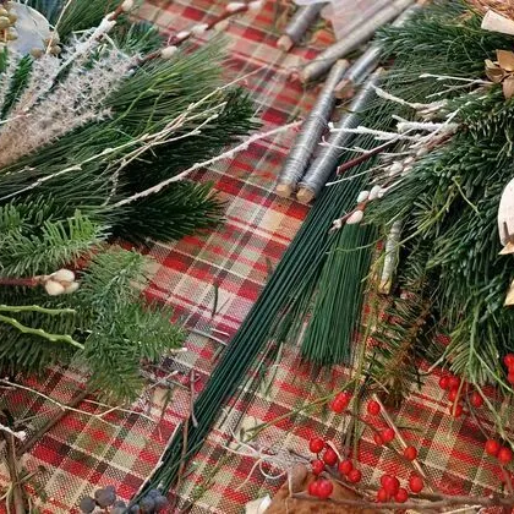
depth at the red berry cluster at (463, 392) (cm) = 101.1
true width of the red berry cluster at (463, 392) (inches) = 1.0
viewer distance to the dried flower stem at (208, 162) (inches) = 42.4
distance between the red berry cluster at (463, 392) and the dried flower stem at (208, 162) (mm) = 287
